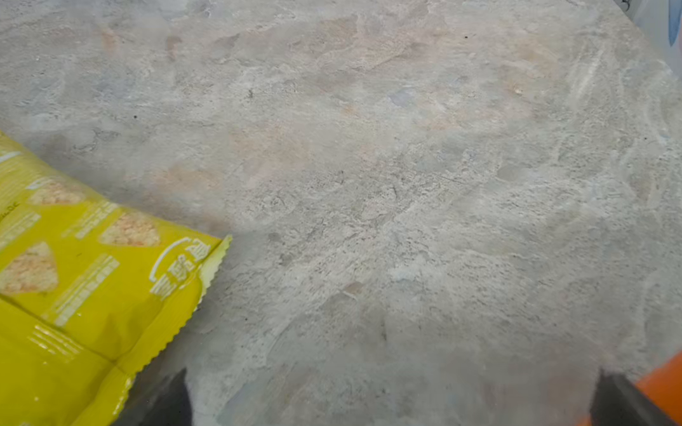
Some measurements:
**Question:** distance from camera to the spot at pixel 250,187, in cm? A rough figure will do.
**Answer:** Roughly 23 cm.

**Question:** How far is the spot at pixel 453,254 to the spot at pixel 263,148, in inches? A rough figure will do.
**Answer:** Estimated: 5 in.

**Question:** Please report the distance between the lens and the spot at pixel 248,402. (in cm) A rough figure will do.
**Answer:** 18 cm or so.

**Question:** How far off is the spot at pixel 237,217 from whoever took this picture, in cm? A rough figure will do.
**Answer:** The camera is 22 cm from the spot at pixel 237,217.

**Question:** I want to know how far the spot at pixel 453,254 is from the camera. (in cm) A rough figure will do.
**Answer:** The depth is 21 cm.

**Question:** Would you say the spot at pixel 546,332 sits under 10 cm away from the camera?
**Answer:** nope

